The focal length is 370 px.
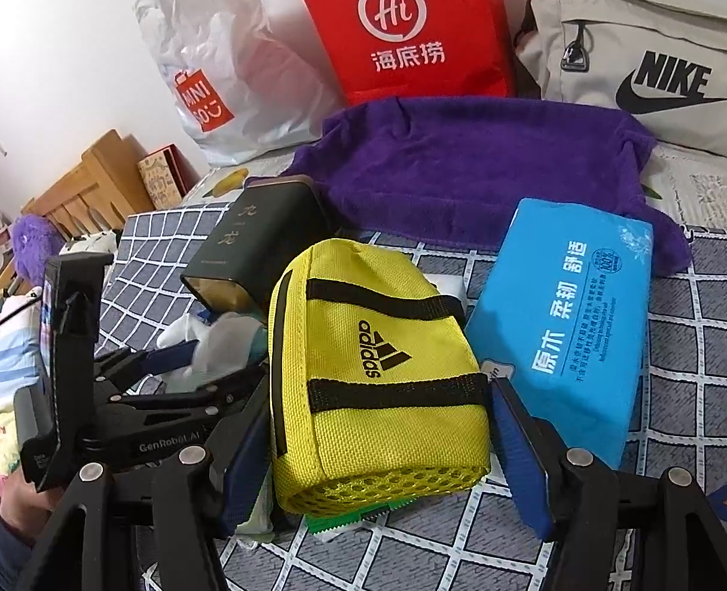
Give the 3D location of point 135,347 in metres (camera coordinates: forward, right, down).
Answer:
(0.336, -0.244, 0.056)

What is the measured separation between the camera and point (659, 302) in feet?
0.597

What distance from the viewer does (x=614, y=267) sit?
0.494ft

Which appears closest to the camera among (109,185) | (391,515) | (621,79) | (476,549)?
(476,549)

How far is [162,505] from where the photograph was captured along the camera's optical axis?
0.058m

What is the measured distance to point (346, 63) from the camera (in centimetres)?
42.1

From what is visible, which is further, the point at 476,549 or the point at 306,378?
the point at 476,549

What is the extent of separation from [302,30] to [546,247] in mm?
551

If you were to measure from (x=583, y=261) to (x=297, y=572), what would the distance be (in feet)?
0.745

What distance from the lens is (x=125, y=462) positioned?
0.140 meters

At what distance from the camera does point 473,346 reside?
6.27 inches

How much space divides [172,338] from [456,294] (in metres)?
0.237

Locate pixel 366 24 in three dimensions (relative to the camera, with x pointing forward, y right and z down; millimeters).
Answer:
(360, -1, -330)

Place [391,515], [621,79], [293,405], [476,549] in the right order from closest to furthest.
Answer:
1. [293,405]
2. [476,549]
3. [391,515]
4. [621,79]

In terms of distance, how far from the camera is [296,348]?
0.111m

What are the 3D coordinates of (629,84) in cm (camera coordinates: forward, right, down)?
(25.5, 26.8, -21.6)

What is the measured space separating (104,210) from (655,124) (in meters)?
1.399

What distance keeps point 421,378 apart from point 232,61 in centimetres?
45.2

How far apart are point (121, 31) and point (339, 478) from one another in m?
0.984

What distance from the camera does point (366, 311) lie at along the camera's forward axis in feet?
0.426

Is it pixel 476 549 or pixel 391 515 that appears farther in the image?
pixel 391 515

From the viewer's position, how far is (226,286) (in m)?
0.257

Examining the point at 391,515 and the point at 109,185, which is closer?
the point at 391,515
